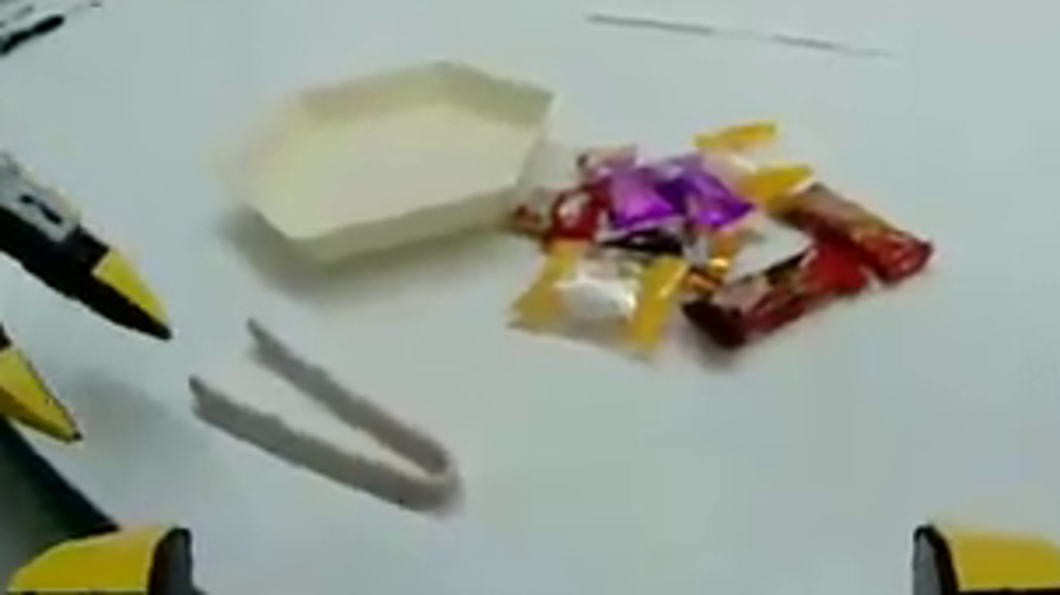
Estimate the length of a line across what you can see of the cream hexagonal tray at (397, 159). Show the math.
Real span: about 20.2 cm
Edge pixels: (240, 193), (544, 125)
Span in pixels = sqrt((544 - 240)^2 + (193 - 125)^2) = 312 px
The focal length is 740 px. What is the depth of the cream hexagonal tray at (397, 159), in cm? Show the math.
Depth = focal length * real span / span in pixels = 740 * 20.2 / 312 = 47.9 cm
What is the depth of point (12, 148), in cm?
62.5
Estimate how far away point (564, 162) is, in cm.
46.2
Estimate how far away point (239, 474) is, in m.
0.283
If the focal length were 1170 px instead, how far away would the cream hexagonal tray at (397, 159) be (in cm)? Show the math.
Depth = focal length * real span / span in pixels = 1170 * 20.2 / 312 = 75.8 cm
